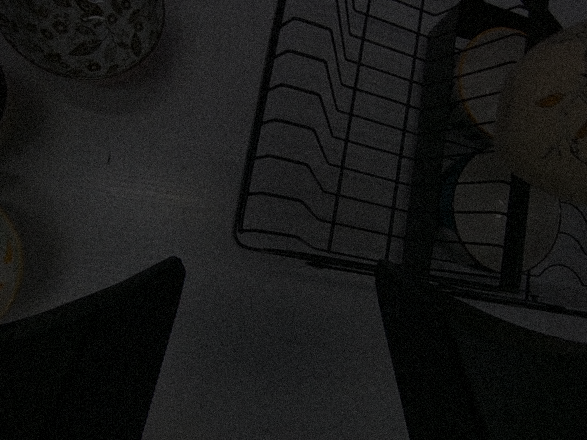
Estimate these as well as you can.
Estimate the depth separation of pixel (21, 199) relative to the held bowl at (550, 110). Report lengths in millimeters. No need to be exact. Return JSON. {"result_mm": 116}
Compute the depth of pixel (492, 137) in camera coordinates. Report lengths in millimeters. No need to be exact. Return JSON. {"result_mm": 319}
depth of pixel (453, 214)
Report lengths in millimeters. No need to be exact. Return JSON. {"result_mm": 293}
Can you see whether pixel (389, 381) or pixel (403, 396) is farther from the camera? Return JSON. {"result": "pixel (389, 381)"}
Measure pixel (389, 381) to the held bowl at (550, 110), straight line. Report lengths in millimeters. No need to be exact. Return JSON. {"result_mm": 287}
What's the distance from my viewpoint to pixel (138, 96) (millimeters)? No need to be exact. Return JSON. {"result_mm": 323}
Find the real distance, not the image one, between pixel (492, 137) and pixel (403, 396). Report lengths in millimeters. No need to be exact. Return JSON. {"result_mm": 283}
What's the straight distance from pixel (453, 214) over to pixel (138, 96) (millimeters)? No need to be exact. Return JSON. {"result_mm": 294}
